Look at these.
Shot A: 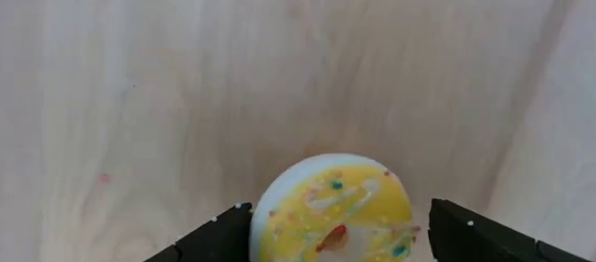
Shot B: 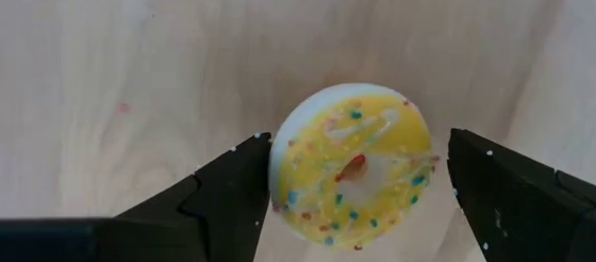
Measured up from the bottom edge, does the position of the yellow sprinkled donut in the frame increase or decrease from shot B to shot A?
decrease

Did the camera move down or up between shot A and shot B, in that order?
down

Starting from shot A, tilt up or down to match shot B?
down

